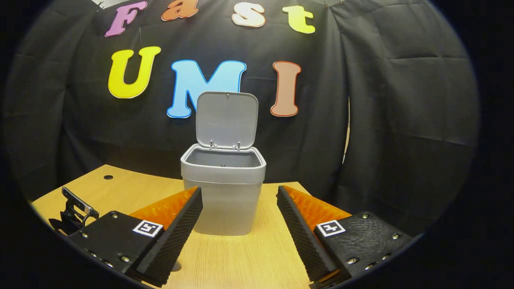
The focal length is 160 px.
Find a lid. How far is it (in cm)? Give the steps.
Position in the image: (226, 109)
Endpoints: (195, 117), (257, 122)
Span in the image = sqrt((257 - 195)^2 + (122 - 117)^2) = 62 px
True span ≈ 18.8 cm
Depth = focal length * true span / span in the image = 160 * 18.8 / 62 = 48.5 cm
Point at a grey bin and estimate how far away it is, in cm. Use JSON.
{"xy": [222, 162], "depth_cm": 49.9}
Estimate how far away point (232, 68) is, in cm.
66.5
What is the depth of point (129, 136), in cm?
66.2
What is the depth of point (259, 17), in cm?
68.3
